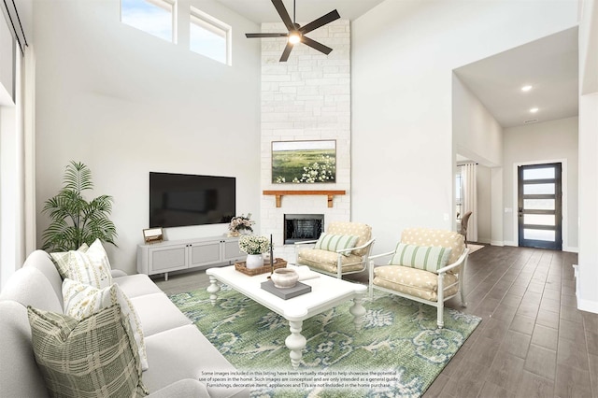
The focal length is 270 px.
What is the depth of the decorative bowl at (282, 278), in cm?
236.1
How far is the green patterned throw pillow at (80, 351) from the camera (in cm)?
88.2
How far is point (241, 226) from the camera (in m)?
3.383
